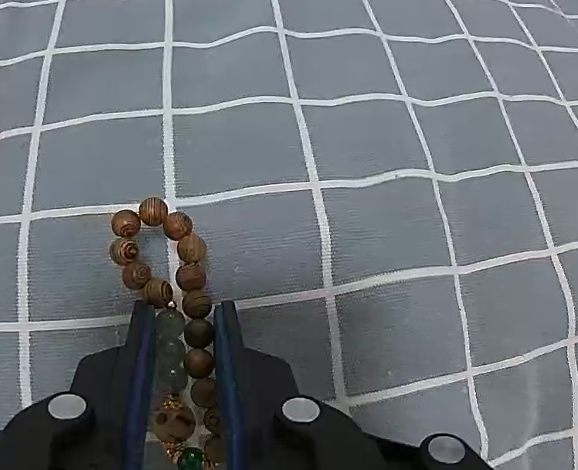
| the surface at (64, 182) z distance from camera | 149 mm |
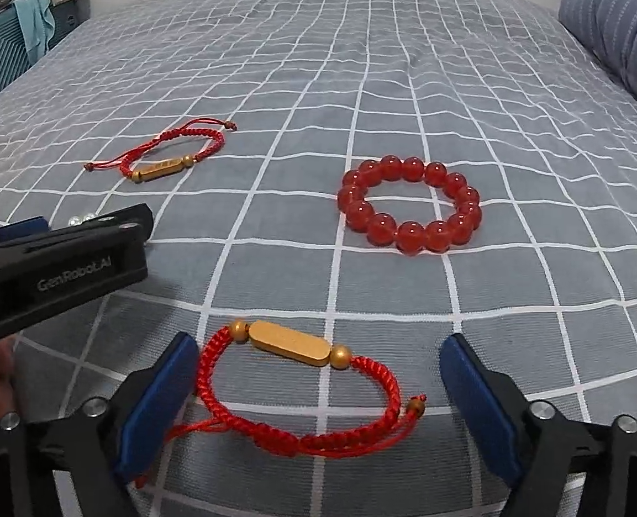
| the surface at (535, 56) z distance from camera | 425 mm |
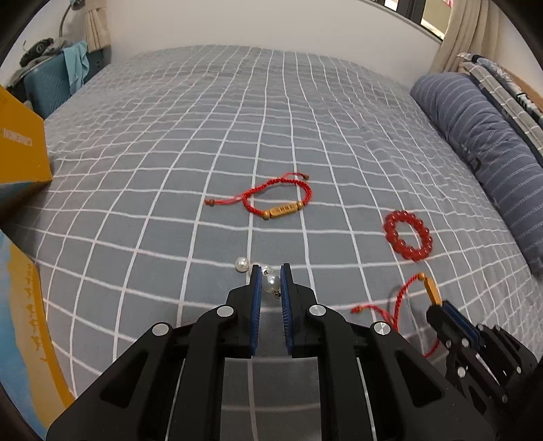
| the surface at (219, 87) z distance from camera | 435 mm |
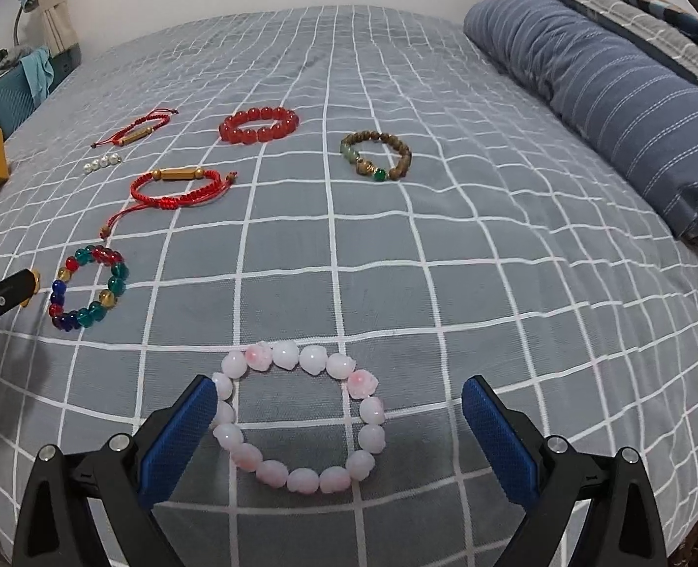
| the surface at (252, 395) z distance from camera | 118 mm |
